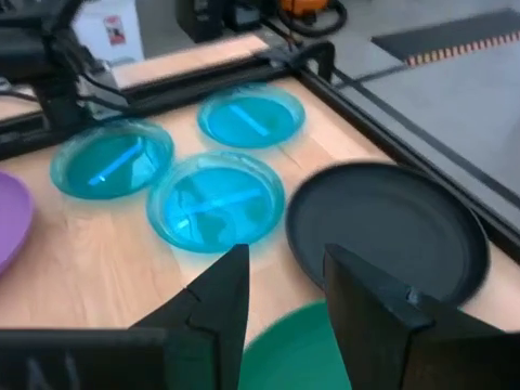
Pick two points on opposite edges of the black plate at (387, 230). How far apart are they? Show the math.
Physical span ≈ 19.1 cm
Opposite edges: (287, 216), (486, 242)
Span in pixels = sqrt((486 - 287)^2 + (242 - 216)^2) = 201 px
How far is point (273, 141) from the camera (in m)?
0.479
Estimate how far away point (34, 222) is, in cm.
39.4
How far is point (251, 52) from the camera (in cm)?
62.9
